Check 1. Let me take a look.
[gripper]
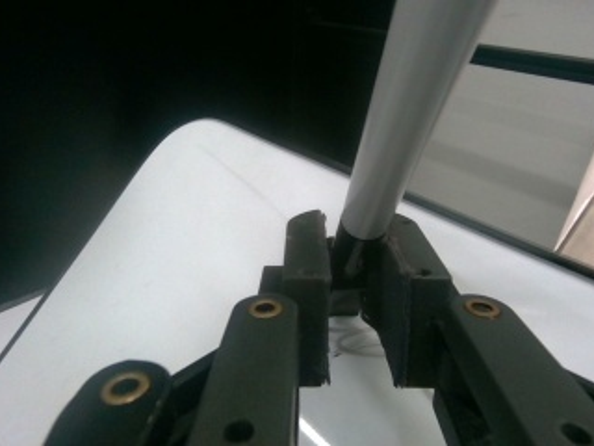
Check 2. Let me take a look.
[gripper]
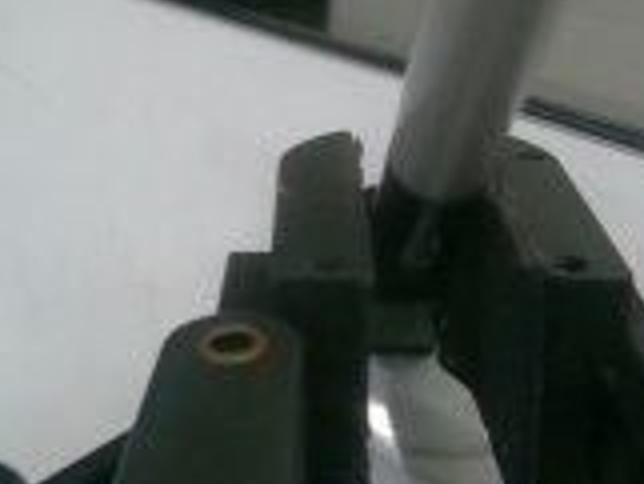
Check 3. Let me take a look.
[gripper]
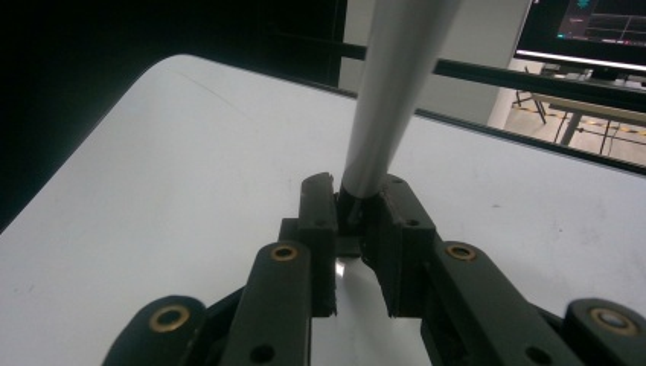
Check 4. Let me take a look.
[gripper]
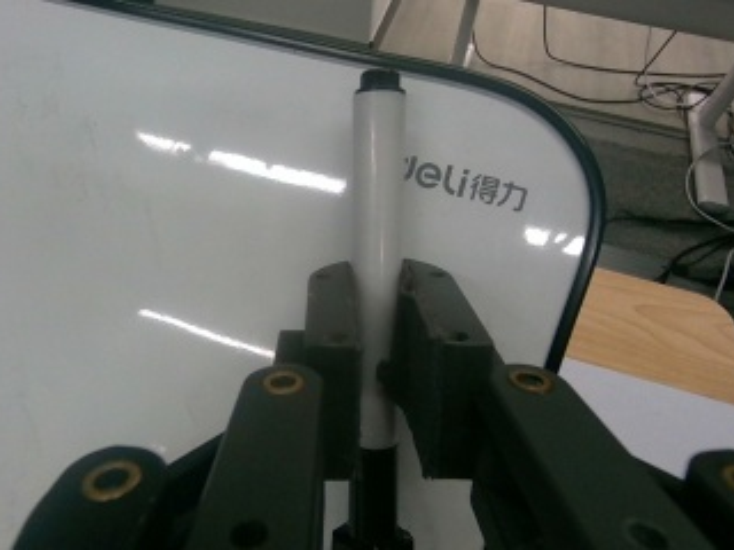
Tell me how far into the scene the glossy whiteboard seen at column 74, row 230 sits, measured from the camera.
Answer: 4.8 inches.
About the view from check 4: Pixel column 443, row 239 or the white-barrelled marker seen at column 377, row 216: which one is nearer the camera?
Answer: The white-barrelled marker seen at column 377, row 216.
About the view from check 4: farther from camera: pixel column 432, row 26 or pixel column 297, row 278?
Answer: Pixel column 432, row 26.
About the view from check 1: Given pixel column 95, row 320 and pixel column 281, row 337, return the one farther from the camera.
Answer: Pixel column 95, row 320.
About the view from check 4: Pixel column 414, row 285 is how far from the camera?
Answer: 3.4 inches.
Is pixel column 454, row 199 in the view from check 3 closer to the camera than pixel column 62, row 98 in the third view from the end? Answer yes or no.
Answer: Yes.
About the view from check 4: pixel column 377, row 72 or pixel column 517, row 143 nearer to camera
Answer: Pixel column 377, row 72.
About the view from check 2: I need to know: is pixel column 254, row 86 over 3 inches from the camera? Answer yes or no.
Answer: Yes.
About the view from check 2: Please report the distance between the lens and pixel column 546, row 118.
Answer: 5.1 inches.
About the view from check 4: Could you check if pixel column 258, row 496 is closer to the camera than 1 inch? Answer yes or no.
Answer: No.
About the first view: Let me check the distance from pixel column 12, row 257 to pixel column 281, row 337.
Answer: 25.5 inches.
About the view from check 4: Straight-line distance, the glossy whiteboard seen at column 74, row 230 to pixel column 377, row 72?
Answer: 3.4 inches.
